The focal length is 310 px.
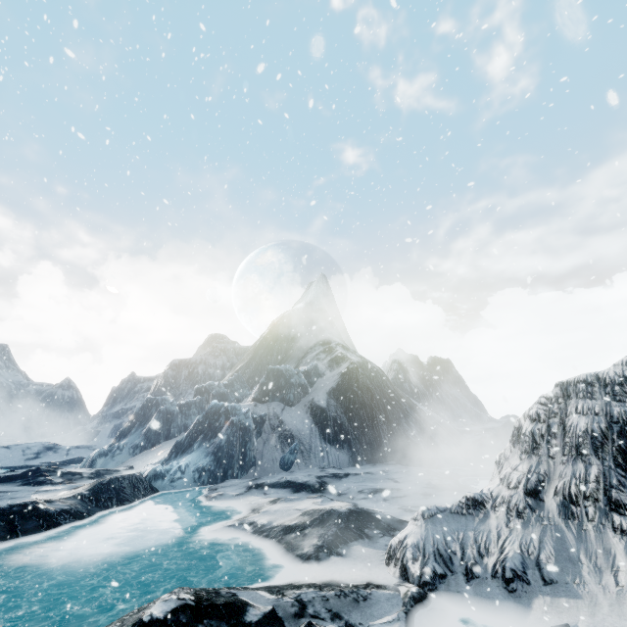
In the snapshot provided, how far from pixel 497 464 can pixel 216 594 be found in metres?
9.09

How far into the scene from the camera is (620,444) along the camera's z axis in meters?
7.76

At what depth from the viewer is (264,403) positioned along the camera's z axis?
33.2m

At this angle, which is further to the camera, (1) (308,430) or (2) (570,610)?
(1) (308,430)

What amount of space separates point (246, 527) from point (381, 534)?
5083 millimetres

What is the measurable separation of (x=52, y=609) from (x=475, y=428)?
59.6 metres

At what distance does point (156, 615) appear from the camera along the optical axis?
4797 millimetres

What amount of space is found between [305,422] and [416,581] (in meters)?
22.7

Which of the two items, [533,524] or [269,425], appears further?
[269,425]

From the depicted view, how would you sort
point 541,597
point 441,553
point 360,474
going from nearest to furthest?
point 541,597 < point 441,553 < point 360,474

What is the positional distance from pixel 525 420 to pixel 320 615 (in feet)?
27.9

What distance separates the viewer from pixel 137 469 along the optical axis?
2744 centimetres

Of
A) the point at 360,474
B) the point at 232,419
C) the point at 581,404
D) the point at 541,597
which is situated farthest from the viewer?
the point at 232,419

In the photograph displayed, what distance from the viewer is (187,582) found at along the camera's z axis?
8.24 m

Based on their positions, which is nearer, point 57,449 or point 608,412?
point 608,412

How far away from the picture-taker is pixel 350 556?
8.74 metres

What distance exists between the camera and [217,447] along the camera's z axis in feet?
79.2

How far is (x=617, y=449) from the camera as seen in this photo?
771 cm

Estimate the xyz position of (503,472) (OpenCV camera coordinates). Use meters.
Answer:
(5.76, 4.84, 9.52)

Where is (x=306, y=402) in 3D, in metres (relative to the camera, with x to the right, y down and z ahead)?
(-0.76, 9.14, 32.31)

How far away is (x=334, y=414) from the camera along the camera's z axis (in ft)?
98.6

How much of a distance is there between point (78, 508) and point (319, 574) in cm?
1305

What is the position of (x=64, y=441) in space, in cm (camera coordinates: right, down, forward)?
(-5796, 2972, 7288)
